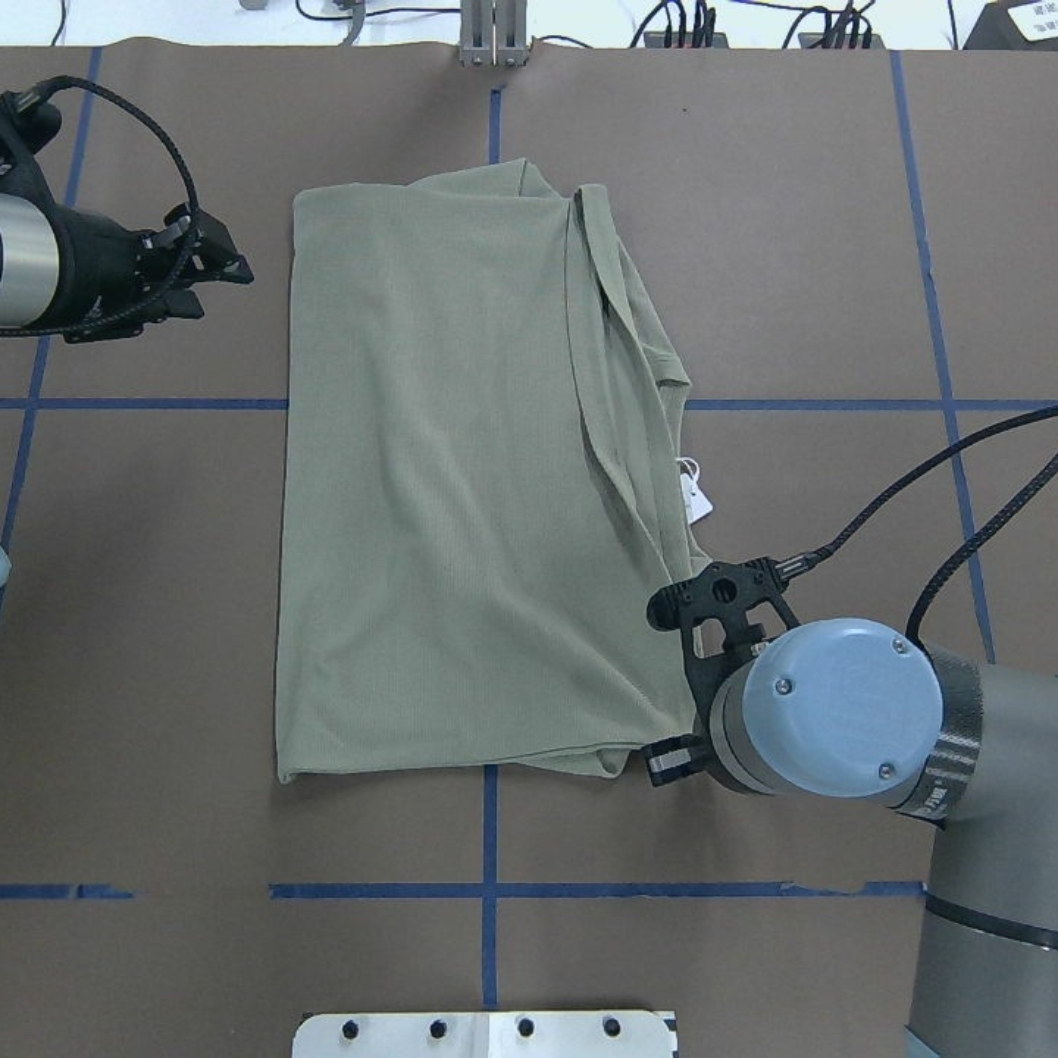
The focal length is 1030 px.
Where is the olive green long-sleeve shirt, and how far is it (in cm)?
(482, 393), 88.9 cm
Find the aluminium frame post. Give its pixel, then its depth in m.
(491, 33), 0.992 m
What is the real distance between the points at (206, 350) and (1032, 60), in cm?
86.6
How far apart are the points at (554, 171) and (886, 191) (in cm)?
31.8
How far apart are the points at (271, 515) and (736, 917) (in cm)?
48.4
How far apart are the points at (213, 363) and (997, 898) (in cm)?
73.0
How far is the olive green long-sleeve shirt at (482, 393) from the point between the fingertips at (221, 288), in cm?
23.4
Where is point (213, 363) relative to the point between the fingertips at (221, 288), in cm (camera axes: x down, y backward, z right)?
3.5, -13.4, -4.5
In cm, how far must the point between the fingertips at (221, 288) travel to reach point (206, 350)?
15.3
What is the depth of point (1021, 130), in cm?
101.6
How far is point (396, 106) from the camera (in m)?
1.017
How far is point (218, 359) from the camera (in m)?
0.908
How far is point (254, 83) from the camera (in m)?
1.023
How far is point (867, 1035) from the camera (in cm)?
72.6
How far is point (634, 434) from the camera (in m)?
0.884
